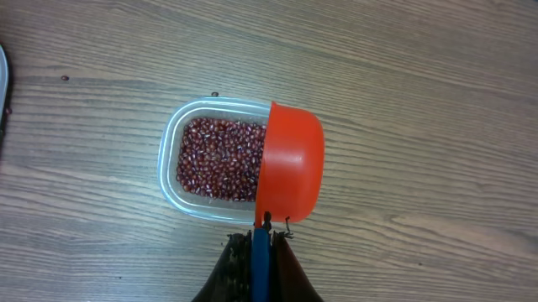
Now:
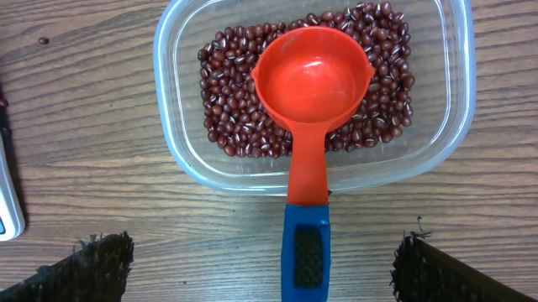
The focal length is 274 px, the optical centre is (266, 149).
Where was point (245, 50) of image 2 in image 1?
[212, 131]
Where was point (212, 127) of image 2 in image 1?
[180, 172]
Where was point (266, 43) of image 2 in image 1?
[224, 131]
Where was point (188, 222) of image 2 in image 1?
[137, 231]
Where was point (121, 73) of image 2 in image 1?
[119, 116]
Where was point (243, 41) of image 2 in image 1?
[211, 126]
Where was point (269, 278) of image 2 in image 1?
[186, 281]
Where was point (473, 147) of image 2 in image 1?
[324, 214]
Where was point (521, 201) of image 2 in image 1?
[343, 250]
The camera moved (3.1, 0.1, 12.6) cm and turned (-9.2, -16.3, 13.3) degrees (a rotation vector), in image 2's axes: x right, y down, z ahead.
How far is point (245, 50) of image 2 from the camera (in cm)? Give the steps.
Match in image 1: (212, 131)
Lens distortion: small
Without the rotation = (212, 131) rotated by (9.2, 16.3, -13.3) degrees = (282, 91)
Parallax in y = 91 - 50 = 41 px
Pixels from centre = 91 - 149 = -58 px
Depth = (focal length * move down - pixels from centre * move ahead) / parallax = (274 * 0.1 - (-58) * 12.6) / 41 = (27.4 - (-730.8)) / 41 = 758.2 / 41 = 18.5 cm
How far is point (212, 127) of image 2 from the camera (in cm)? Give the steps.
Match in image 1: (180, 172)
Lens distortion: small
Without the rotation = (180, 172) rotated by (9.2, 16.3, -13.3) degrees = (262, 137)
Parallax in x = 262 - 212 = 50 px
Pixels from centre = 262 - 266 = -4 px
Depth = (focal length * move right - pixels from centre * move ahead) / parallax = (274 * 3.1 - (-4) * 12.6) / 50 = (849.4 - (-50.4)) / 50 = 899.8 / 50 = 18.0 cm
